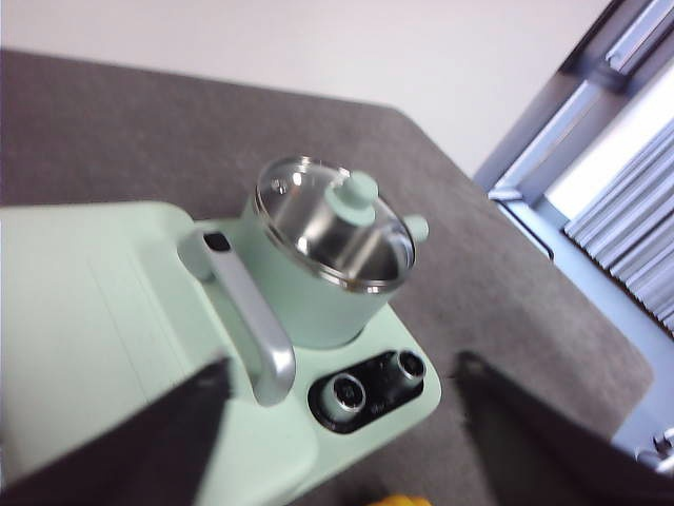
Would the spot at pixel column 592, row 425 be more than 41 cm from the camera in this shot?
Yes.
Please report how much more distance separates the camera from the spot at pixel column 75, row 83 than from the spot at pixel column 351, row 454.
24.6 cm.
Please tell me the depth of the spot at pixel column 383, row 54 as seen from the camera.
101.0 cm.
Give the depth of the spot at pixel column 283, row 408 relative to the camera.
32.2 cm.
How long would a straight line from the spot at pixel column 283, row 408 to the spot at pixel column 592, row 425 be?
50.4 cm.
